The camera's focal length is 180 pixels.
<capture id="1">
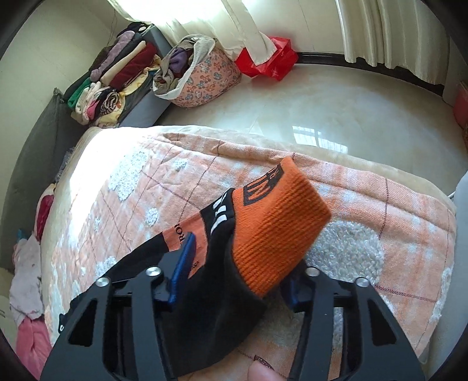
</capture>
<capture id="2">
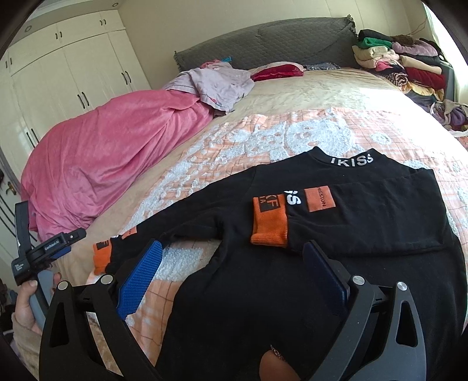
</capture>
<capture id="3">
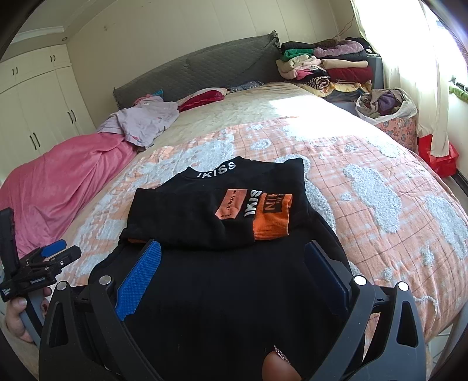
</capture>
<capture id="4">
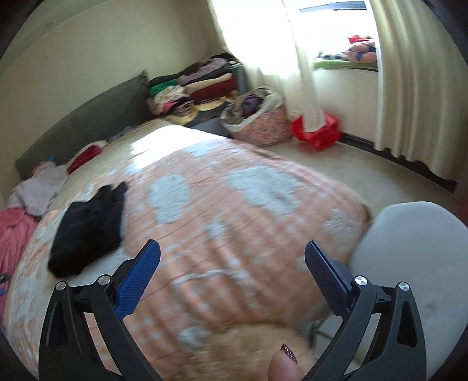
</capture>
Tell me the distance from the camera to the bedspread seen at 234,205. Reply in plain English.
Depth: 10.6 inches.
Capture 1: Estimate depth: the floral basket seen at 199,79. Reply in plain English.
It's 38.9 inches away.
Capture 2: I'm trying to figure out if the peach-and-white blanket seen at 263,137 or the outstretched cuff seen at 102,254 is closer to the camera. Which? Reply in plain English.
Looks like the outstretched cuff.
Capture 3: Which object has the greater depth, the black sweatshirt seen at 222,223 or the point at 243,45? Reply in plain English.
The point at 243,45 is farther.
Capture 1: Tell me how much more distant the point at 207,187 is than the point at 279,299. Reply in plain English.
By about 2.5 inches.
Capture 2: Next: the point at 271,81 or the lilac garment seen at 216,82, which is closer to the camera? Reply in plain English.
Pretty sure it's the lilac garment seen at 216,82.
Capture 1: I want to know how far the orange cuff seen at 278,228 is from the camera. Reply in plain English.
Close to 2.9 inches.
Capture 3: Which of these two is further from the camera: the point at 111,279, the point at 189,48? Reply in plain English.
The point at 189,48 is more distant.
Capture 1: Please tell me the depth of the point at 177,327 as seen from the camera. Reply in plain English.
That's 3.9 inches.
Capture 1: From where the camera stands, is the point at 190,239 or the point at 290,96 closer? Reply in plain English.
That would be the point at 190,239.
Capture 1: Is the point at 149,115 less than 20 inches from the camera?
No
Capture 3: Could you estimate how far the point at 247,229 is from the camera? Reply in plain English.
9.6 inches, roughly.
